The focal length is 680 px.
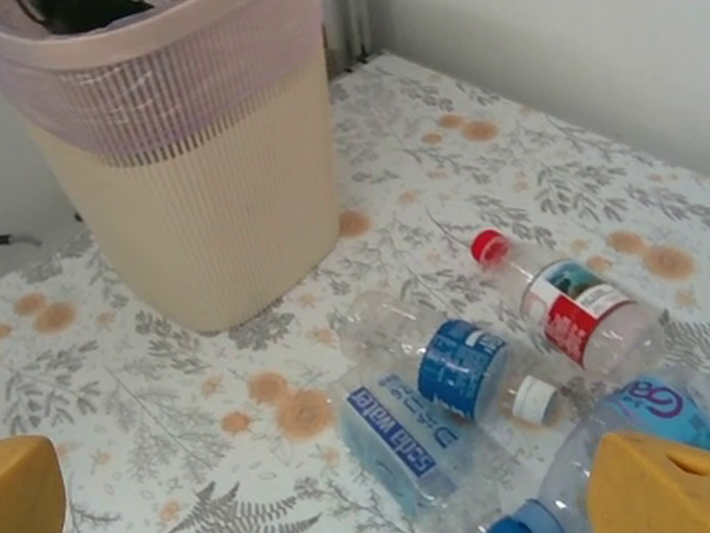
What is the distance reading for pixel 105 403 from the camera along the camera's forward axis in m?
0.572

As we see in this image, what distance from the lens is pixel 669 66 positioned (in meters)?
0.690

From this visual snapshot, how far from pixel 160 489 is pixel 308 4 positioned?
377mm

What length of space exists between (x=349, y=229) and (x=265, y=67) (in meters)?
0.251

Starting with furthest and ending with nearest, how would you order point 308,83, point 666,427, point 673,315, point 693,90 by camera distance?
point 693,90, point 673,315, point 308,83, point 666,427

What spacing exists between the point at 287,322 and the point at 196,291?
8.8 cm

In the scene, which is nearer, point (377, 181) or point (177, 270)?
point (177, 270)

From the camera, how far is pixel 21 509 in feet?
0.272

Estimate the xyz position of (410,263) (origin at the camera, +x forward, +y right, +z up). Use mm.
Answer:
(644, 51, 3)

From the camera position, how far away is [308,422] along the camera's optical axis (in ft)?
1.759

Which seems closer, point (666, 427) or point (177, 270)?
point (666, 427)

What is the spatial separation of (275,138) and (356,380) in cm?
20.5

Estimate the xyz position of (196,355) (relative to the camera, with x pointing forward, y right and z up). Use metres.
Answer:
(0.598, -0.140, -0.078)

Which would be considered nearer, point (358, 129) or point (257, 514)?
point (257, 514)

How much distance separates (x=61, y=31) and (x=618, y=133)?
606 millimetres

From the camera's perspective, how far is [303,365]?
0.576m

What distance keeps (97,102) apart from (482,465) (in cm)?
36.2

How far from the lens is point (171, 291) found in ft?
1.908

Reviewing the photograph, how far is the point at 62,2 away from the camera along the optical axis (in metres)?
0.445

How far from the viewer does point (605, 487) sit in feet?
0.305

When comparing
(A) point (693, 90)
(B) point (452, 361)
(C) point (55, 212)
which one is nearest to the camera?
(B) point (452, 361)

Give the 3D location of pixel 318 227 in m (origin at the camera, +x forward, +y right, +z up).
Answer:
(0.622, -0.034, 0.036)

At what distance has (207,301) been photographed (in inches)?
23.02
